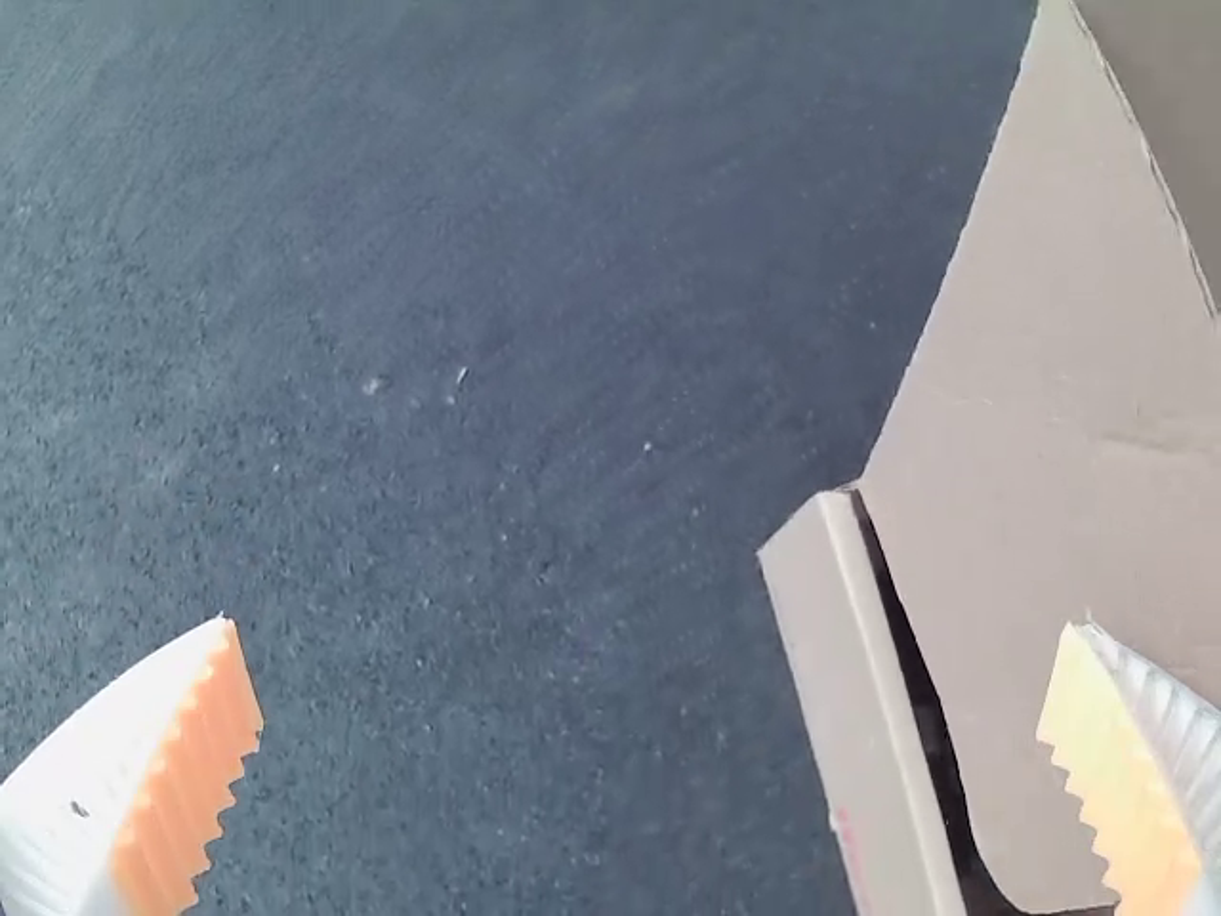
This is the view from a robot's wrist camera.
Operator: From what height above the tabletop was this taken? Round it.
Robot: 28 cm
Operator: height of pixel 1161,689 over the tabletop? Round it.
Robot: 17 cm
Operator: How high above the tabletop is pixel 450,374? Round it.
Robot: 0 cm
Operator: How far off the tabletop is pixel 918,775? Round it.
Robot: 9 cm
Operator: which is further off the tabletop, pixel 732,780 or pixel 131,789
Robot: pixel 131,789
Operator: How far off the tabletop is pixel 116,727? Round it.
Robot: 18 cm
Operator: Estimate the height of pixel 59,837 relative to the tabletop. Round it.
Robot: 19 cm
